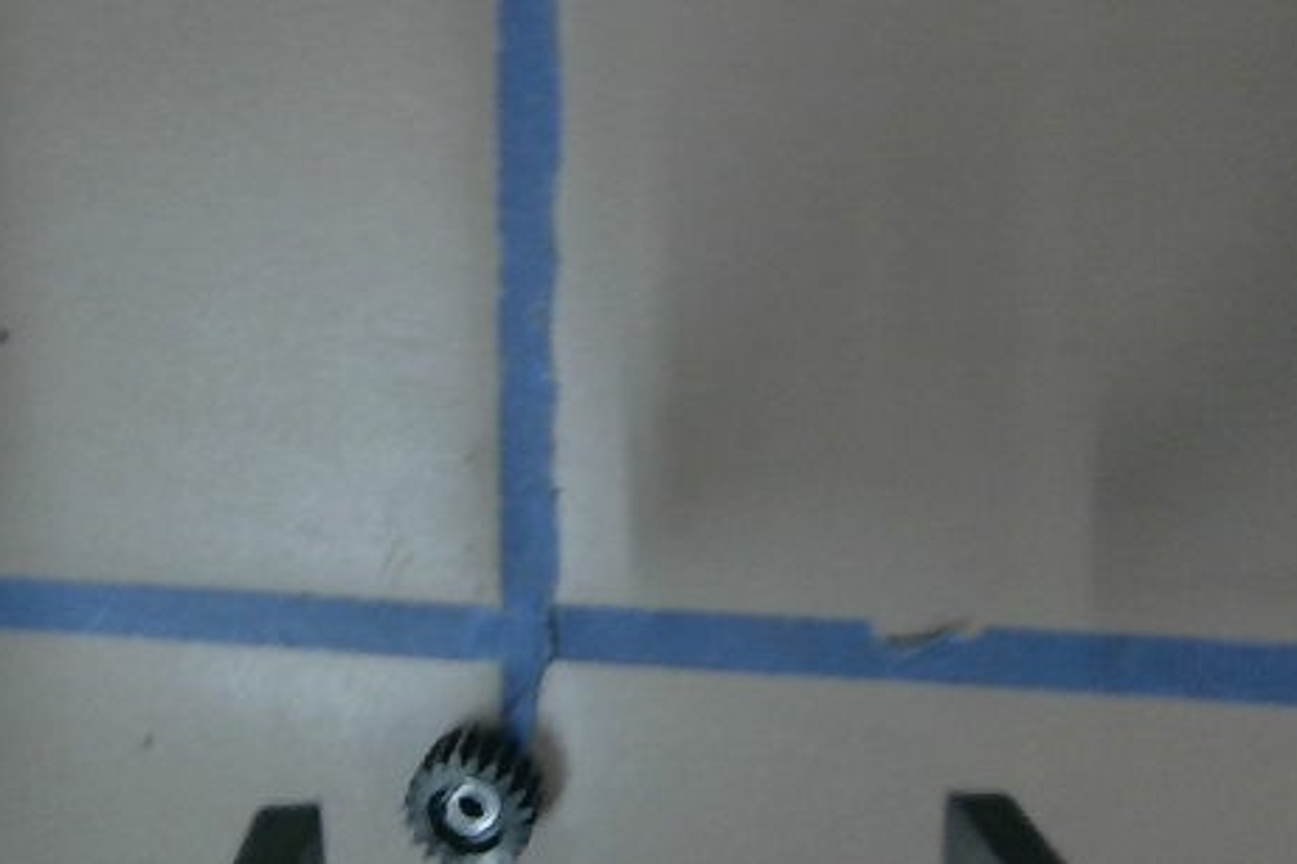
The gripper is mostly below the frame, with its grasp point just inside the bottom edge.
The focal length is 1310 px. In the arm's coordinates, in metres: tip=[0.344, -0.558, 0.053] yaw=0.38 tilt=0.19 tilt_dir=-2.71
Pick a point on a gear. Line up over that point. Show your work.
Gear: pixel (474, 792)
Going straight down, the gripper lands at: (670, 694)
Offset right in the picture ≈ -0.032 m
Offset up in the picture ≈ -0.016 m
Picture right, in the arm's axes = (cos(yaw), sin(yaw)) = (cos(0.38), sin(0.38)) = (0.929, 0.371)
Picture up, in the arm's axes = (-sin(yaw), cos(yaw)) = (-0.371, 0.929)
Move = offset right × picture right + offset up × picture up = -0.032 × (0.929, 0.371) + (-0.016) × (-0.371, 0.929) = (-0.024, -0.027) m
New position = tip + move = (0.344, -0.558) + (-0.024, -0.027) = (0.320, -0.585) m
Length of the move = √((-0.024)² + (-0.027)²) = 0.036 m
Lined up already (within 0.02 m)? 0.036 ≥ 0.02, so no
